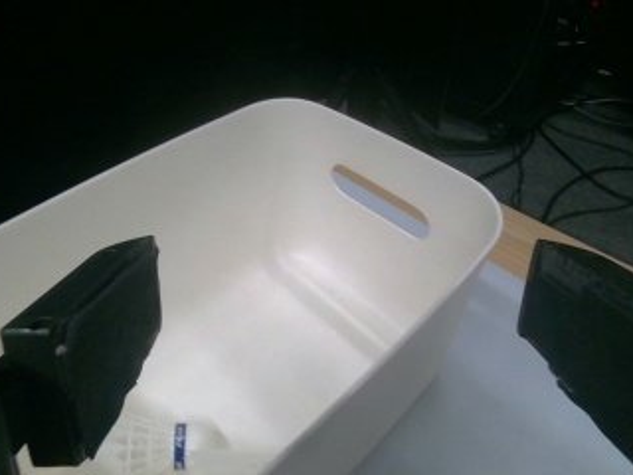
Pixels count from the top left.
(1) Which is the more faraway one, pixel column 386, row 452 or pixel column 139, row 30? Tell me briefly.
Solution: Pixel column 139, row 30.
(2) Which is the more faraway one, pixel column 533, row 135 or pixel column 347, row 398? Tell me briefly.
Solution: Pixel column 533, row 135.
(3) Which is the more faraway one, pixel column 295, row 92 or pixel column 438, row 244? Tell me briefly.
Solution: Pixel column 295, row 92.
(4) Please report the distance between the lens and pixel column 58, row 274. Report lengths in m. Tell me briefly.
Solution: Depth: 0.245m.
